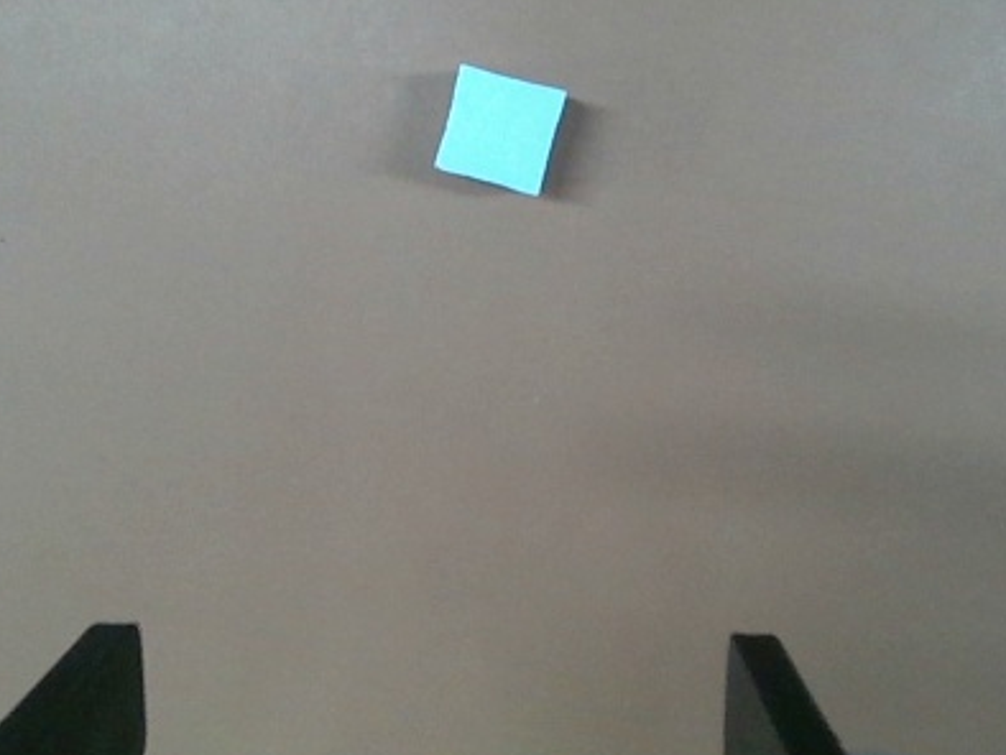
(1) What's the light sky-blue block's width? In millimetres, please. A rough figure will do.
Solution: 58 mm.
